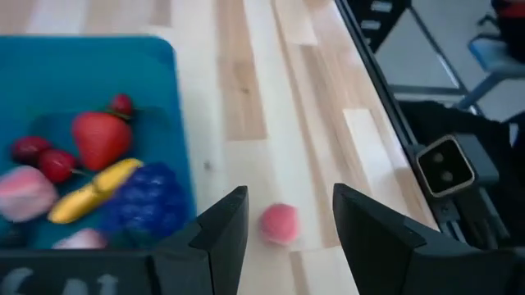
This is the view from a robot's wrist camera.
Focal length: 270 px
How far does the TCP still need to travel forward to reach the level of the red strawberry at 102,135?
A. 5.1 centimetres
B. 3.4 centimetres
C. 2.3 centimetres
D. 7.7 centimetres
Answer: D
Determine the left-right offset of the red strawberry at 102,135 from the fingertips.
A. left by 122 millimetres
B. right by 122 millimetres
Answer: A
